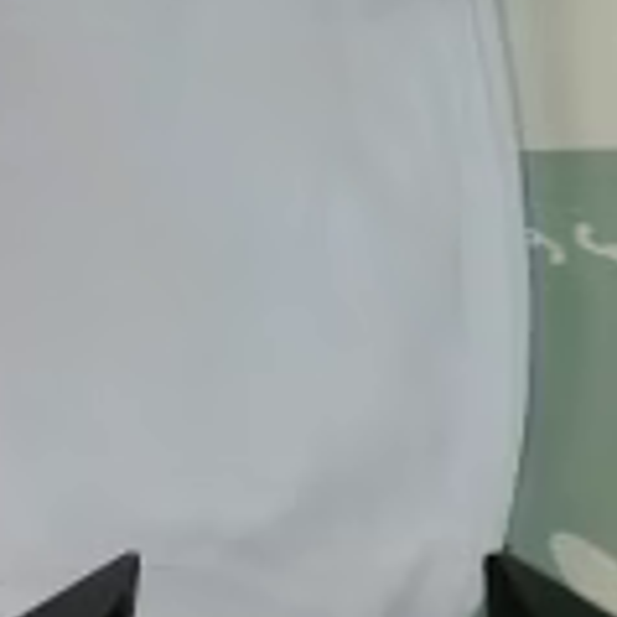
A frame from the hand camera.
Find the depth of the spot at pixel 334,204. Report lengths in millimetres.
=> roughly 270 millimetres
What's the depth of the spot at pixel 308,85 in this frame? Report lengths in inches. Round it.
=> roughly 10 inches
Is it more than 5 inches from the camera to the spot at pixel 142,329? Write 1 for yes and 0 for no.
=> 1
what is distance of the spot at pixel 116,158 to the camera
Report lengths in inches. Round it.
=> roughly 11 inches
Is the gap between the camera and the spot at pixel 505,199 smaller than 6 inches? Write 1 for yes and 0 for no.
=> 0
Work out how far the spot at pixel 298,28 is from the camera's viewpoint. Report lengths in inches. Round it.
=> roughly 10 inches
